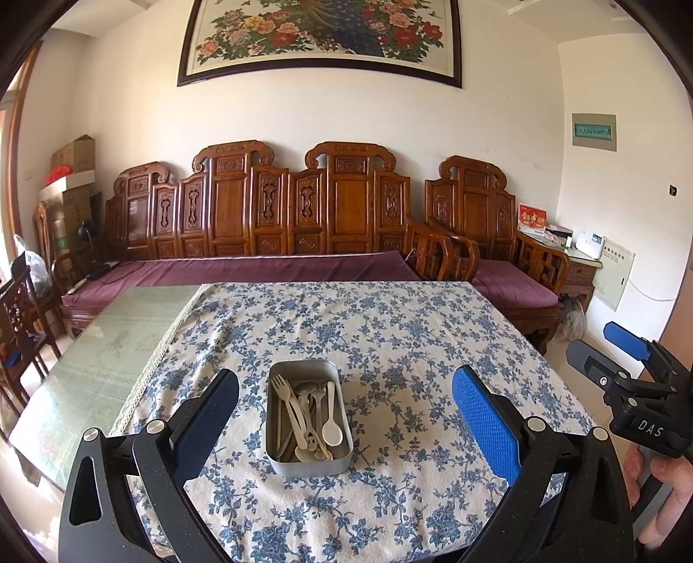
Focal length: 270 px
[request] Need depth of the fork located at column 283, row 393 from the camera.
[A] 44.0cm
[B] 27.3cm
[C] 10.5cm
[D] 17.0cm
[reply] [A]
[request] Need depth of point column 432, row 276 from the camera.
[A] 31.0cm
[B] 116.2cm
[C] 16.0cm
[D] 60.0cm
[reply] [B]
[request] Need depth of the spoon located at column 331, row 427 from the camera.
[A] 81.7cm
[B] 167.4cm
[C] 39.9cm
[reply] [C]
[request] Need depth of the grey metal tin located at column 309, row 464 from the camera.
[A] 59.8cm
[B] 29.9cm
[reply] [B]
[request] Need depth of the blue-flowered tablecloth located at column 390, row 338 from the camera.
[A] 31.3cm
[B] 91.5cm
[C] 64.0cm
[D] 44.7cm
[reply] [C]
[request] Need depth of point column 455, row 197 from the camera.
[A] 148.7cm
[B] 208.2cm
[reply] [A]
